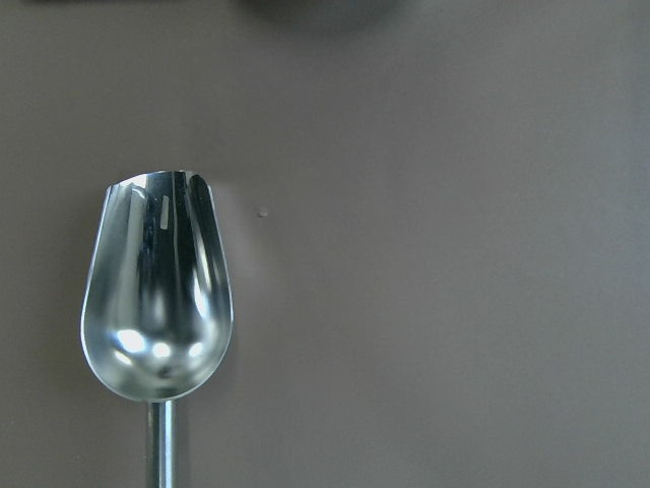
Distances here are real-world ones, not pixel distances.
[INFO] est. distance the point at (173, 354) to the point at (278, 132): 15.8 cm
[INFO] the point at (406, 23) depth value: 29.7 cm
[INFO] the point at (173, 354) depth estimate: 29.8 cm
[INFO] the point at (524, 174) depth: 29.9 cm
[INFO] the point at (520, 199) z distance from camera: 30.0 cm
[INFO] the point at (48, 408) / the point at (80, 392) distance: 2.8 cm
[INFO] point-to-point distance the point at (406, 23)–the point at (524, 174): 12.1 cm
